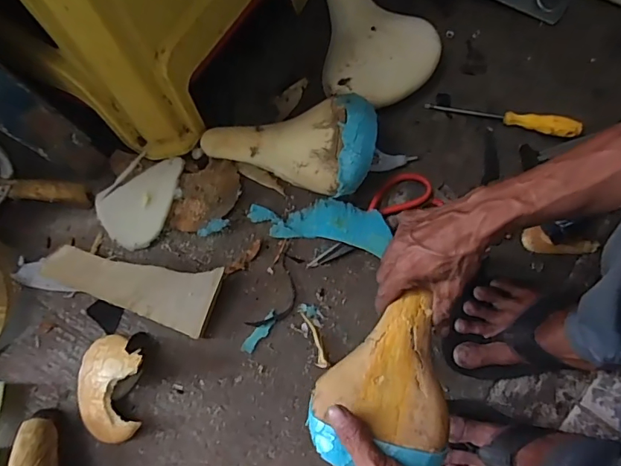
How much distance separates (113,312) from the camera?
2.066ft

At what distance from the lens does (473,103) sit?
686 millimetres

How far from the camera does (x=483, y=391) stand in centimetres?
60.0

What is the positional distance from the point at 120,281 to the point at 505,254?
518 millimetres

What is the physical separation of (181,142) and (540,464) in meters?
0.60

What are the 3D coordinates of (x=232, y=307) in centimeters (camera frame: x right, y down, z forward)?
(-10.3, 9.9, 63.1)

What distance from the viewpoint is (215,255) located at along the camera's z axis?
2.125ft

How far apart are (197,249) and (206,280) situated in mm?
58

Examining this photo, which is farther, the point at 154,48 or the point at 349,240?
the point at 349,240

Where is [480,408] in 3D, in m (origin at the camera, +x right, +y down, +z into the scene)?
(0.220, 0.226, 0.589)

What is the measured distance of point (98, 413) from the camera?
594 mm

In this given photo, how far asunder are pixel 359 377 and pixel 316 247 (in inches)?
8.87

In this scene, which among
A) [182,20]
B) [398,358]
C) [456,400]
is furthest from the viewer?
[456,400]

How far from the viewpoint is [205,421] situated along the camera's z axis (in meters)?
0.60

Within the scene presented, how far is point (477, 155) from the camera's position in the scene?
0.67m

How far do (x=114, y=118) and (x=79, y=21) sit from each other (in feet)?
0.56

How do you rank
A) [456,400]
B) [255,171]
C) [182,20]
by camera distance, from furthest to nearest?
[255,171] > [456,400] > [182,20]

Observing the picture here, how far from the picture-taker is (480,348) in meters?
0.58

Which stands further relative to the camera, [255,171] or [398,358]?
[255,171]

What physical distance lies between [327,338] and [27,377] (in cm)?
38.5

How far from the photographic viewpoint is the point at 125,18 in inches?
18.62

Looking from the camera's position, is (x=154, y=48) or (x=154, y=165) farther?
(x=154, y=165)

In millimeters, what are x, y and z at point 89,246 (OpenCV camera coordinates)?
(-301, 18, 660)
